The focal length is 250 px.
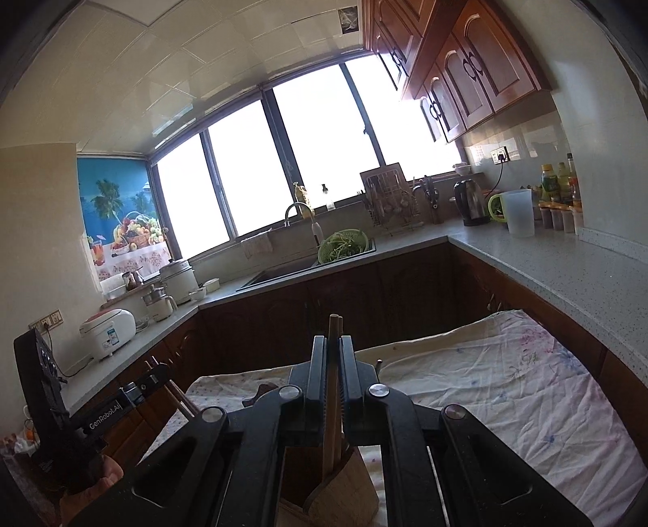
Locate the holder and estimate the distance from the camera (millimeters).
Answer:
(344, 482), 139 millimeters

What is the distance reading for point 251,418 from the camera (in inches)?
2.50

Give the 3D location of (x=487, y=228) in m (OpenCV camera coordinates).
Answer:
(0.708, -0.225, 0.940)

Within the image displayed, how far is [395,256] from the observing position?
1.120 meters

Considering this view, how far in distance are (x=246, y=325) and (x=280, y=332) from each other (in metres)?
0.208

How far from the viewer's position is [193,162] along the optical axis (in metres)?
1.862

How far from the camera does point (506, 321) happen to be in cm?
39.1

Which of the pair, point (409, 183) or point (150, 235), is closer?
point (409, 183)

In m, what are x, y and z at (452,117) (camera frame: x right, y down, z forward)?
(0.661, -0.857, 1.009)

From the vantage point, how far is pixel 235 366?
1.445m

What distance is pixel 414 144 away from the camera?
159.9 cm

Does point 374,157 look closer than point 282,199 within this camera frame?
Yes

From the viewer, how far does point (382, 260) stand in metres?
1.134

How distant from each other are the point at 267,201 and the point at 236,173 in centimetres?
38.8

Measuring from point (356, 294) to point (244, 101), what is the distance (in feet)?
6.001

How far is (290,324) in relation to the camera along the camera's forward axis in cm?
130.1

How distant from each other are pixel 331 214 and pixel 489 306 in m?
1.202

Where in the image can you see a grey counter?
(567, 276)

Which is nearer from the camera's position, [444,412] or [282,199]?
[444,412]
